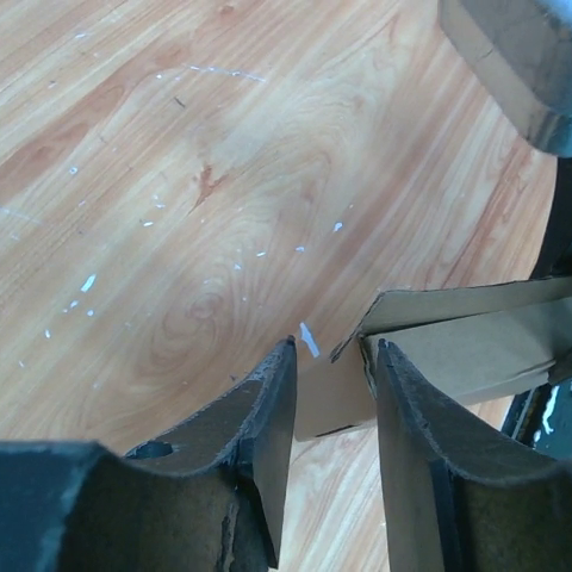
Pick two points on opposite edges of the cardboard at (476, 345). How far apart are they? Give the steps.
Real size ~ 3.9 cm
Opposite edges: (464, 288), (488, 398)
Size in pixels = sqrt((488 - 464)**2 + (398 - 288)**2) = 113 px
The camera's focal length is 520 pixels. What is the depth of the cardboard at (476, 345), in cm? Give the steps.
Distance from the camera = focal length * real size / size in pixels = 520 * 3.9 / 113 = 17.9 cm
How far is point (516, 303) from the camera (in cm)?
19.0
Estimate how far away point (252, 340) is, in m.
0.243
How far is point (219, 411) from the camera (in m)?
0.092
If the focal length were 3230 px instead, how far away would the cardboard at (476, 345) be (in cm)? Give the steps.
Distance from the camera = focal length * real size / size in pixels = 3230 * 3.9 / 113 = 111.5 cm
